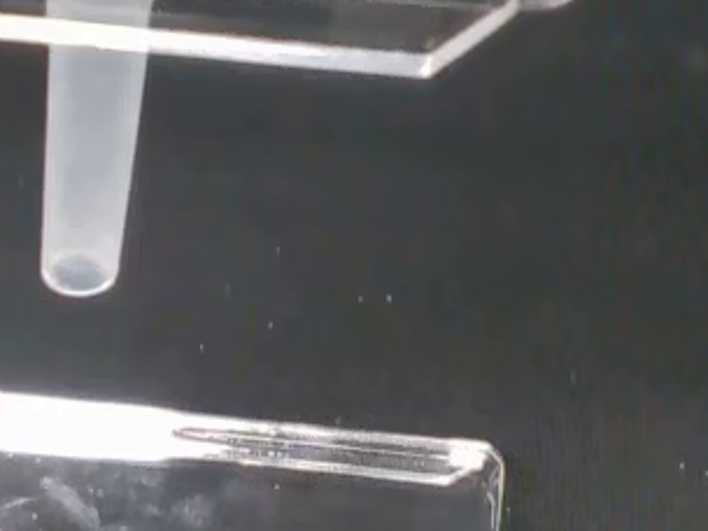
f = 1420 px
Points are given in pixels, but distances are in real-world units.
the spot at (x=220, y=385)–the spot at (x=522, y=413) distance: 0.067 m
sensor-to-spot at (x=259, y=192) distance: 0.356 m
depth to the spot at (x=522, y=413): 0.307 m
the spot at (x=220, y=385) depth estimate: 0.313 m
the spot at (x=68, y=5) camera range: 0.117 m
